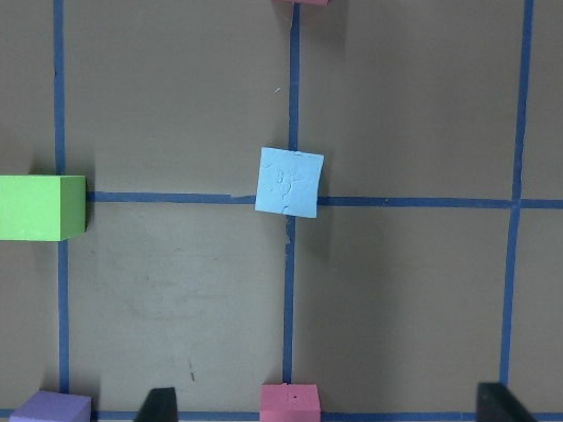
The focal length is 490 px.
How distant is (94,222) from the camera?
520mm

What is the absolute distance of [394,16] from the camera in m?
0.510

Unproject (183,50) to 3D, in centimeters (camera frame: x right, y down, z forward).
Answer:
(-10.1, -16.5, 50.9)

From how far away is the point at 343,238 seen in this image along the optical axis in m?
0.525

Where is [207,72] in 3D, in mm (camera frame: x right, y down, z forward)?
(-76, -143, 511)

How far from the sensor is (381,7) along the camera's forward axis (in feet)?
1.671

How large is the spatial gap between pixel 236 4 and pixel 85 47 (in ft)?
0.528

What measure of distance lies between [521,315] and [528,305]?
14mm

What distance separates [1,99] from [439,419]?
580 mm

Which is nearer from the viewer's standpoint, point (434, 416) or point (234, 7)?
point (234, 7)

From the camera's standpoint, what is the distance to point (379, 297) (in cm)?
53.0

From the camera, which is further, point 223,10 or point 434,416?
point 434,416

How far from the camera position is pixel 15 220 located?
45.6cm

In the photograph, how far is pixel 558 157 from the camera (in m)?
0.523

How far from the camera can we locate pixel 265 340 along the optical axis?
0.531 meters

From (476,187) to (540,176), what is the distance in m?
0.070

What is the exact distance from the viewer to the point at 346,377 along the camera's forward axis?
1.757ft

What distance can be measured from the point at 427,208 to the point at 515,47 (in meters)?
0.192

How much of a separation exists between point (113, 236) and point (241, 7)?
0.894ft

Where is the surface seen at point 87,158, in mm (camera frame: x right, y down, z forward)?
(-202, -55, 515)
